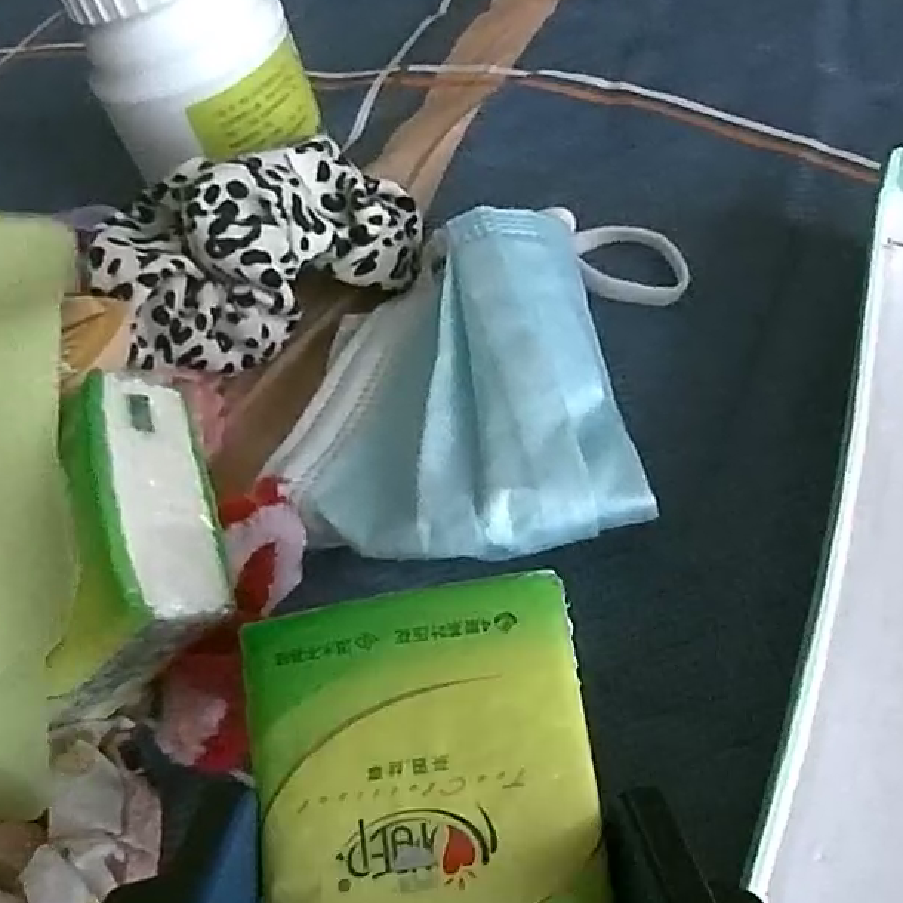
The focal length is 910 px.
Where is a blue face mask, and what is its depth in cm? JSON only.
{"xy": [496, 425], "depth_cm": 16.3}
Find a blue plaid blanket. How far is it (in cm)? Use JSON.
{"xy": [777, 116], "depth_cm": 22.8}
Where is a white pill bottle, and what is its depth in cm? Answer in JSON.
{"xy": [187, 25], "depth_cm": 19.5}
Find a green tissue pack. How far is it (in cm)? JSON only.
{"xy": [431, 808], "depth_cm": 11.3}
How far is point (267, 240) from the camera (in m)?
0.188
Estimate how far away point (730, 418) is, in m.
0.188
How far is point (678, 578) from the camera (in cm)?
17.4
